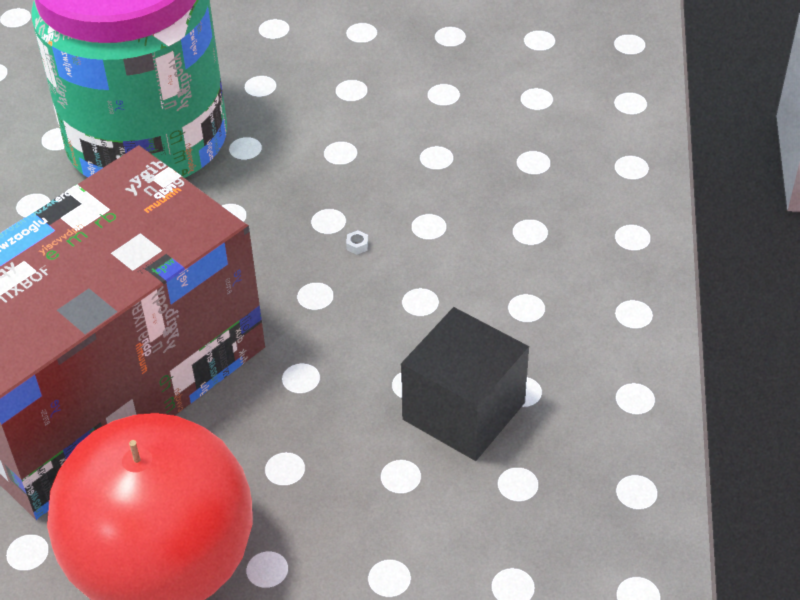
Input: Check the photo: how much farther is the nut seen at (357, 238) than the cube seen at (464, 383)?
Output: 10.3 cm
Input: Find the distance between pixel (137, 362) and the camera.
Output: 58.5 cm
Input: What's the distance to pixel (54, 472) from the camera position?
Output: 58.3 cm
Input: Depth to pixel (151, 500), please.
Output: 51.7 cm
